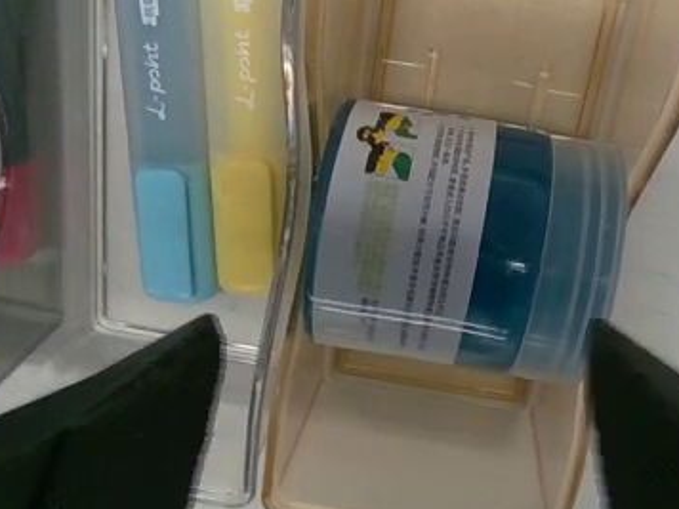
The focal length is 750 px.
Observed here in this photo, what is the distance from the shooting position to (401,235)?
16.5 cm

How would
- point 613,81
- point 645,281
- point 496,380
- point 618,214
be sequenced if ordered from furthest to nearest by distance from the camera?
1. point 496,380
2. point 645,281
3. point 613,81
4. point 618,214

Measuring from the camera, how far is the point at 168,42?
210 mm

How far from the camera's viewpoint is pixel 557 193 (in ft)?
0.53

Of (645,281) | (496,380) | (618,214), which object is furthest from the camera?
(496,380)

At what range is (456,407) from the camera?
0.25m

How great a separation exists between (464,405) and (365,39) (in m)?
0.13

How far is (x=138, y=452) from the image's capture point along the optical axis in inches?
4.49

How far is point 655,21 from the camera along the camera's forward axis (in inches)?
7.11

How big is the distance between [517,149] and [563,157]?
0.01 m

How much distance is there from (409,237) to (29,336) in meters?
0.16

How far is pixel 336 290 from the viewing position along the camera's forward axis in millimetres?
172

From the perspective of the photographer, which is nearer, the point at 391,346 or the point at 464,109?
the point at 391,346

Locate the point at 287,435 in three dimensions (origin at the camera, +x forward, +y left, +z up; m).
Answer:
(0.206, 0.014, -0.049)

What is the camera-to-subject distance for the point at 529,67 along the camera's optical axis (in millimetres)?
209

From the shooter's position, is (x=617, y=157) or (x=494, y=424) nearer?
(x=617, y=157)

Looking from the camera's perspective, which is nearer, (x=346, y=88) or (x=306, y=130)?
(x=306, y=130)

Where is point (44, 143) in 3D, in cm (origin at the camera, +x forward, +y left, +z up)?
(24.1, 8.9, 3.4)

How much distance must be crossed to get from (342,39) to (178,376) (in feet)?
0.38

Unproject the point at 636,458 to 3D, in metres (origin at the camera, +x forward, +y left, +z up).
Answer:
(0.109, -0.045, -0.031)

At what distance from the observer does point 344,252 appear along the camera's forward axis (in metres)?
0.17

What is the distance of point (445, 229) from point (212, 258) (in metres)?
0.09

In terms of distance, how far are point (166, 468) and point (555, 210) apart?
0.306ft
